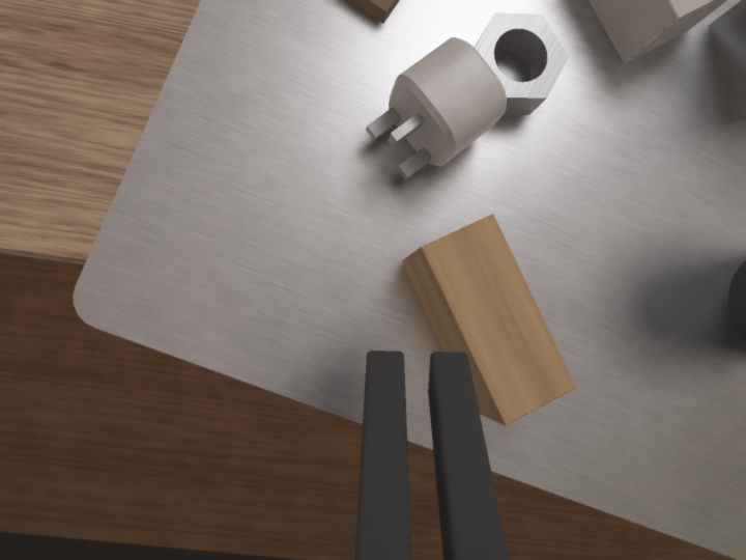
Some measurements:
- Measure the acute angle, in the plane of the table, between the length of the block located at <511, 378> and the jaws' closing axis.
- 64°.
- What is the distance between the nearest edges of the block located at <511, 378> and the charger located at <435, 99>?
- 3.0 centimetres.
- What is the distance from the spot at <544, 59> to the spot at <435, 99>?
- 7.0 centimetres.
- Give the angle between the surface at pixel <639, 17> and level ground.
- 90°.
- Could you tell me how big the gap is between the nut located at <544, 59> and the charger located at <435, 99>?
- 0.6 centimetres.
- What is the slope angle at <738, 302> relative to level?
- 83°.
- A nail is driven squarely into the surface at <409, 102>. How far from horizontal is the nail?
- 0°.
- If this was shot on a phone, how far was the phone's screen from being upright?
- 81°.
